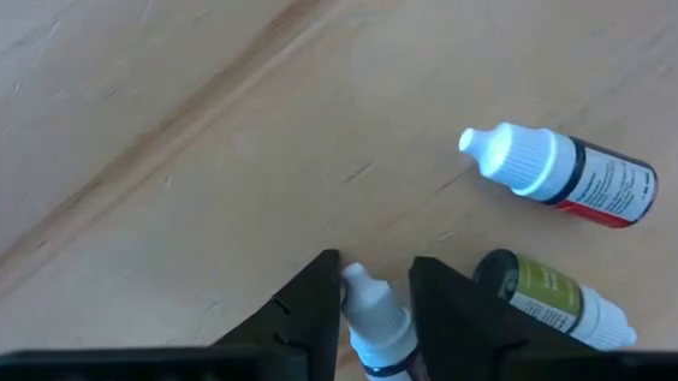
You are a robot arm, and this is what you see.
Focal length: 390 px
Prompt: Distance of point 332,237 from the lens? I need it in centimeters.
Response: 10.8 cm

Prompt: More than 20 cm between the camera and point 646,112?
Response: no

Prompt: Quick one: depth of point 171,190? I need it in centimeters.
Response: 10.2 cm

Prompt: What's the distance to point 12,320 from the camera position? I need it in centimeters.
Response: 10.5 cm

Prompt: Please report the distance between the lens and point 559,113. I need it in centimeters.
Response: 10.6 cm

